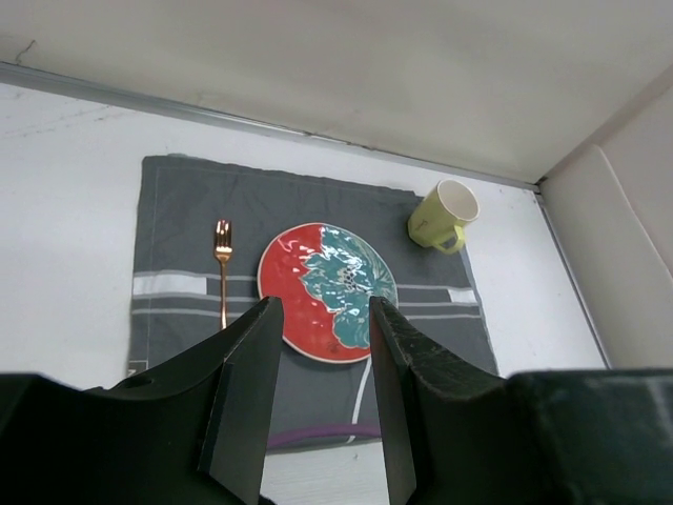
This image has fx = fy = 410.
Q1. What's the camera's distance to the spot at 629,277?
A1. I'd say 0.815 m.

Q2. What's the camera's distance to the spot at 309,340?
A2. I'd say 0.545 m.

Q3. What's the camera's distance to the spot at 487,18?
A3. I'd say 0.613 m.

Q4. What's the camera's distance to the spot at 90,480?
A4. I'd say 0.042 m.

